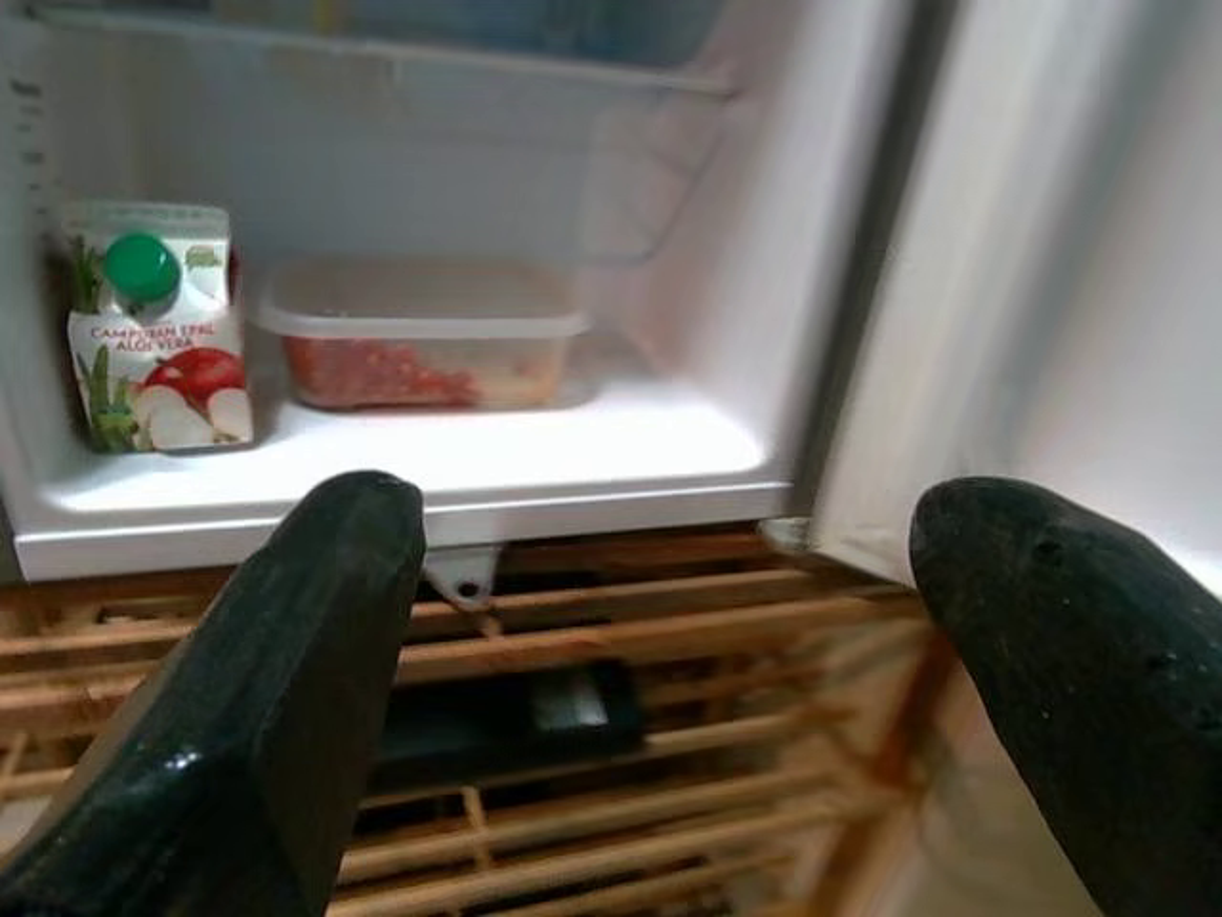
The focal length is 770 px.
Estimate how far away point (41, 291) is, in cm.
31.8
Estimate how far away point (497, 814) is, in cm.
48.4
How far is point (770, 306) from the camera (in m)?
0.41
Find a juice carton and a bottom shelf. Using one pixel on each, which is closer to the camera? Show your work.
Juice carton: at (149, 331), depth ≈ 32.8 cm
Bottom shelf: at (478, 469), depth ≈ 39.1 cm
Comparison: 32.8 < 39.1
Closer to the camera: juice carton
